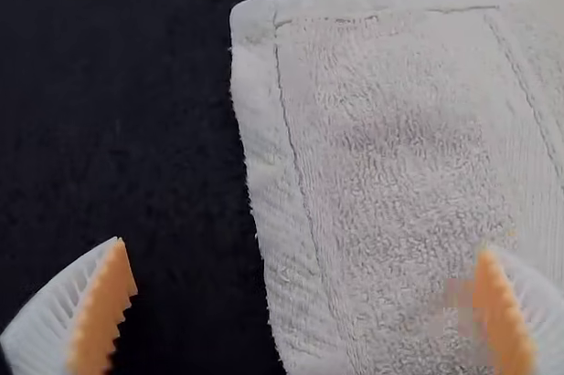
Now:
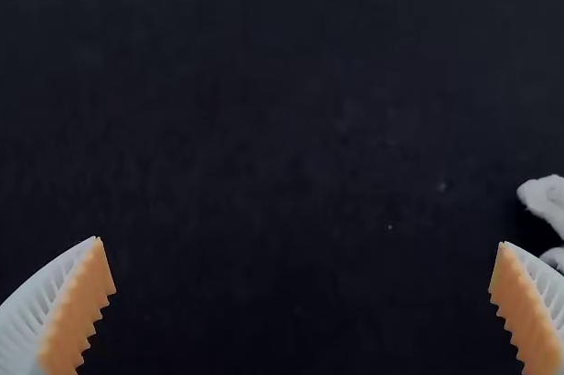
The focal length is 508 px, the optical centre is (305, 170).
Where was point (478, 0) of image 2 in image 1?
out of view
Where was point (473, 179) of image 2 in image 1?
out of view
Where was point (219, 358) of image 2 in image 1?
out of view
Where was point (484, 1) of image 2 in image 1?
out of view
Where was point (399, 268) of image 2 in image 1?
out of view
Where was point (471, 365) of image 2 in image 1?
out of view
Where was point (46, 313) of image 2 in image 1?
on the gripper
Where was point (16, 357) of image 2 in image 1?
on the gripper
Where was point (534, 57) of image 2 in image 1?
out of view
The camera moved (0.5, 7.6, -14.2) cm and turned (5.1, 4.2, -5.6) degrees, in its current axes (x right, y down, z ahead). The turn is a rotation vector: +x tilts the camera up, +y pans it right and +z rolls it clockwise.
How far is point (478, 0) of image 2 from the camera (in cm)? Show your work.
In image 1: out of view, so can't triangulate
Depth ~ 32.2 cm
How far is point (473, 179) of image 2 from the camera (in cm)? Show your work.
In image 1: out of view, so can't triangulate
Depth ~ 24.2 cm
